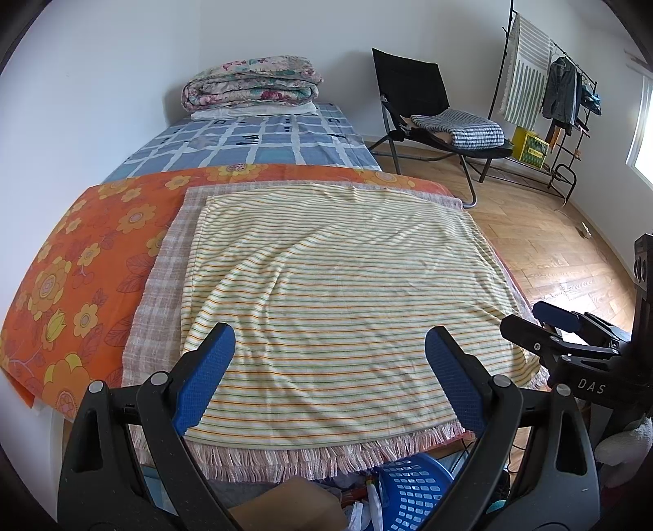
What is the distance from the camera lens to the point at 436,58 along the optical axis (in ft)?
4.29

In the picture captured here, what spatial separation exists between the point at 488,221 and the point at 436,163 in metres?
0.72

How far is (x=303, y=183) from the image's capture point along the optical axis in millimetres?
521

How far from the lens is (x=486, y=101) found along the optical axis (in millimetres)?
1486

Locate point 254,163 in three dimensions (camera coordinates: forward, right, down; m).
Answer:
(0.682, -0.215, -0.277)

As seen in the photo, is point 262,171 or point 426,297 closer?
point 426,297

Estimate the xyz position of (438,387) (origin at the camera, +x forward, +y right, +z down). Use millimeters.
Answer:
(257, 134, 157)

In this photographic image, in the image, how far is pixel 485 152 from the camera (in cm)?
100.3

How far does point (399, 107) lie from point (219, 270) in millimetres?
1471

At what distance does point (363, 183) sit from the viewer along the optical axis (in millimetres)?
553

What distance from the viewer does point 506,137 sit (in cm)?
153.3

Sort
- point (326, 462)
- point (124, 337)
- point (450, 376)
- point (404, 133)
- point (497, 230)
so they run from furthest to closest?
point (497, 230)
point (404, 133)
point (124, 337)
point (326, 462)
point (450, 376)

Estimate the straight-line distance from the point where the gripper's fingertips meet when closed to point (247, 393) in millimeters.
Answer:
173

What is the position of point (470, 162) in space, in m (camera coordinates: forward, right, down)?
(1.740, 1.181, -0.789)

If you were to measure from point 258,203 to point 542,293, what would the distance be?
1.19 meters

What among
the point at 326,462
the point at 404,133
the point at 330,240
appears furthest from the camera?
the point at 404,133

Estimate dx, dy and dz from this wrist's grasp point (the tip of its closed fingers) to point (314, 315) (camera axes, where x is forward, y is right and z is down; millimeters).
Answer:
(181, -16, 38)

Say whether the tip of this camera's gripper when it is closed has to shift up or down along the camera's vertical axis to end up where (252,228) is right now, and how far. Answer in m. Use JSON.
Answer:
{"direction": "up", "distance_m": 0.084}

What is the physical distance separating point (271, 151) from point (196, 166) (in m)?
0.25

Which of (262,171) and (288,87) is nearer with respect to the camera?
(262,171)

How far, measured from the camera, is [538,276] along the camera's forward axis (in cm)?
90.1

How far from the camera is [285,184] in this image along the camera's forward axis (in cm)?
51.0

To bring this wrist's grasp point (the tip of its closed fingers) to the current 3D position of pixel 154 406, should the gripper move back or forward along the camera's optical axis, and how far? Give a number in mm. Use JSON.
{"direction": "back", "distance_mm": 77}

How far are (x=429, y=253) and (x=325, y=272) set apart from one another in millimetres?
195

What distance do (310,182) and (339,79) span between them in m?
1.44

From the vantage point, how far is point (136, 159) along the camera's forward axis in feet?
2.37

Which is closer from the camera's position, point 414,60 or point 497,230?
point 497,230
